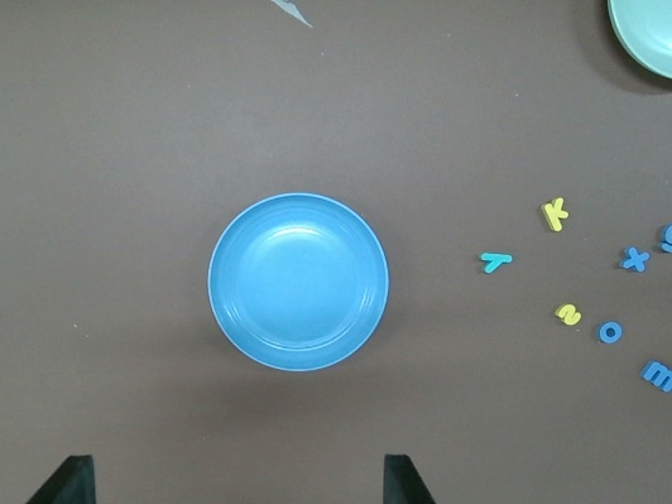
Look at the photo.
hand lateral shift for the blue plate near (x=297, y=269) (inches): right 1.5
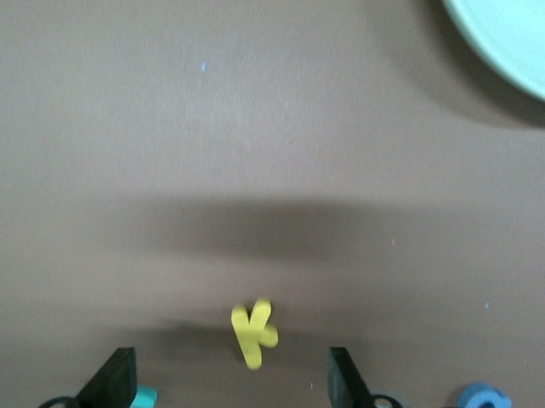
hand lateral shift for the blue plate near (x=503, y=29) (inches): right 5.0
